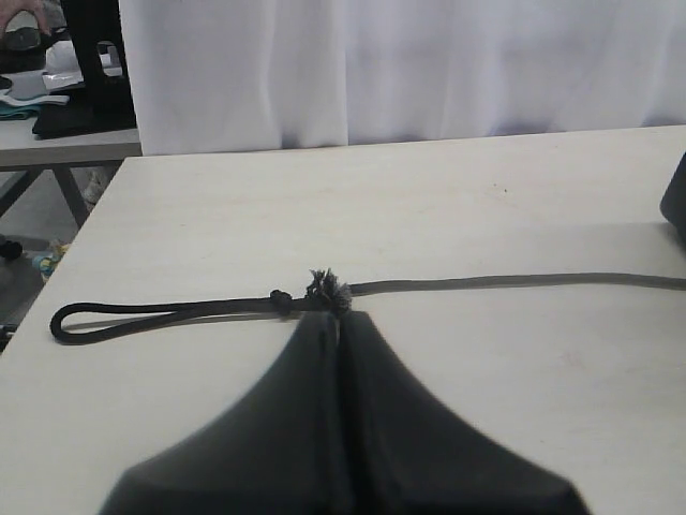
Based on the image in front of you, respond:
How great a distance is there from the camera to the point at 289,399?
7.8 cm

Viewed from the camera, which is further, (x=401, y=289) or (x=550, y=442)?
(x=401, y=289)

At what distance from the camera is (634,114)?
2.358ft

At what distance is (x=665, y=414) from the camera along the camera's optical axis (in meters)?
0.32

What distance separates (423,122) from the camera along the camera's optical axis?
698 millimetres

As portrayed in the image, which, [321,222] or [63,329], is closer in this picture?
[63,329]

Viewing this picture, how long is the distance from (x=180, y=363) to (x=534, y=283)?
28.3 centimetres

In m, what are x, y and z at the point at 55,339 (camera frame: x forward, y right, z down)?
(0.392, -0.210, 0.078)

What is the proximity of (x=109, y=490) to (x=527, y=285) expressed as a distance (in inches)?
12.93

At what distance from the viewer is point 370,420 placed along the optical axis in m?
0.07

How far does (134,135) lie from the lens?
0.76 m

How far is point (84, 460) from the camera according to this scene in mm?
308

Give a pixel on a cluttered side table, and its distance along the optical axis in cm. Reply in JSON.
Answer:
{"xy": [107, 138], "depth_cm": 75.8}

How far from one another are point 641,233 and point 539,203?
97 millimetres

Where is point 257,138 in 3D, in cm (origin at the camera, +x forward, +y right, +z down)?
(67.5, -10.7, -12.1)

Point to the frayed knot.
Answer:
(328,291)

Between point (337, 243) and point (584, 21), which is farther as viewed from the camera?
point (584, 21)

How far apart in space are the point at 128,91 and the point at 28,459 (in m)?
0.60

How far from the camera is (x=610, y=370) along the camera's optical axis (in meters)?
0.35
